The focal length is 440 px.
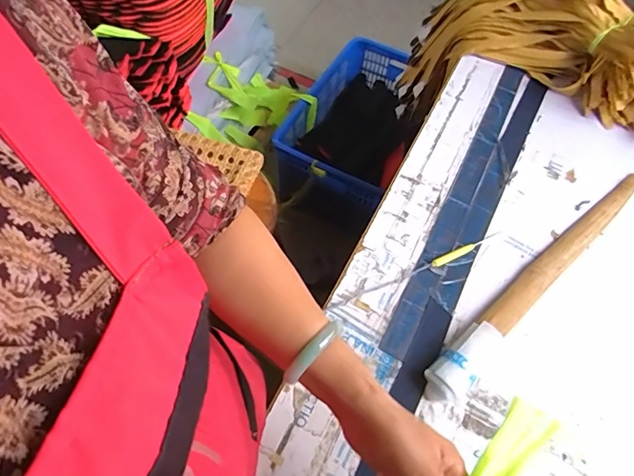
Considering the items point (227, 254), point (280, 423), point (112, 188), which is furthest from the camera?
point (280, 423)

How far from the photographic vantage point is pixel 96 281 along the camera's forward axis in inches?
7.80

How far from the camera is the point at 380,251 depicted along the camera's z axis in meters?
0.67

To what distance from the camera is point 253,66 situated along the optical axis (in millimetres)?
1607

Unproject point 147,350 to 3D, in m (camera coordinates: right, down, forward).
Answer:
(-0.079, 0.052, 0.208)

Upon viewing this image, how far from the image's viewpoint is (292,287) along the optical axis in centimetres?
39.0

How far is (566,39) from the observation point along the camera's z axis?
0.85 metres

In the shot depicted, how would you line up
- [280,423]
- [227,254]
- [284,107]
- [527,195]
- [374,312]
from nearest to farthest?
[227,254], [280,423], [374,312], [527,195], [284,107]

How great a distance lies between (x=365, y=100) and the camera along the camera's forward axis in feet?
5.62

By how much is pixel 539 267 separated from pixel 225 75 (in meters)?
1.21

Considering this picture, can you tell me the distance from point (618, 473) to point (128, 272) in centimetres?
62.1

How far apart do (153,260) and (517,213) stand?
65.2 cm

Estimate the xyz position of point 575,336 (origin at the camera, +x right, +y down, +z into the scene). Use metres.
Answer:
(0.363, 0.138, 0.622)

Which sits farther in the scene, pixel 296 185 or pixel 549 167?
pixel 296 185

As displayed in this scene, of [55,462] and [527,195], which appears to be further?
[527,195]

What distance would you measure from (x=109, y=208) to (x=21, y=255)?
4.2cm

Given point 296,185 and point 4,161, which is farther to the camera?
point 296,185

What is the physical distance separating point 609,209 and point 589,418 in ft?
1.13

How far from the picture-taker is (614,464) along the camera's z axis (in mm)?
544

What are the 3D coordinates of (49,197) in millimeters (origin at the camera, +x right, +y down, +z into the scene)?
(-111, -17, 182)

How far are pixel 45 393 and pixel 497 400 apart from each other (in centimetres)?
54.7

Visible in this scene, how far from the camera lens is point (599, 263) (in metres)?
0.69

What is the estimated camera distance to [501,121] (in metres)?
0.83
